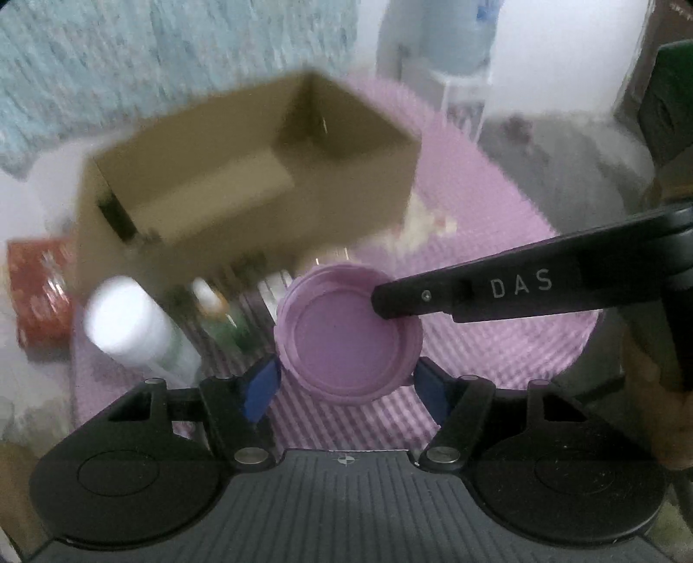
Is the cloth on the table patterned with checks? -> Yes, it is checked.
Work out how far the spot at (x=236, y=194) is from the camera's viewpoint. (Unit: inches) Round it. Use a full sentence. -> In this image, the depth of the spot at (x=236, y=194) is roughly 14 inches.
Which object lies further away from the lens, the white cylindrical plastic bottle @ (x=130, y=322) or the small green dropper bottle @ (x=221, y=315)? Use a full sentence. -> Of the two, the white cylindrical plastic bottle @ (x=130, y=322) and the small green dropper bottle @ (x=221, y=315), the farther is the small green dropper bottle.
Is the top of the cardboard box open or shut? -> Open
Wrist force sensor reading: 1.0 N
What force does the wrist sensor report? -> 1.0 N
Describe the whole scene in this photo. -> A black gripper with blue parts holds a round, shallow lilac object above a table covered with a pink and purple checked cloth. On the table are an open brown cardboard box, a white bottle and a small greenish bottle. A red packet is at the left, and a large water bottle on a white stand is in the background.
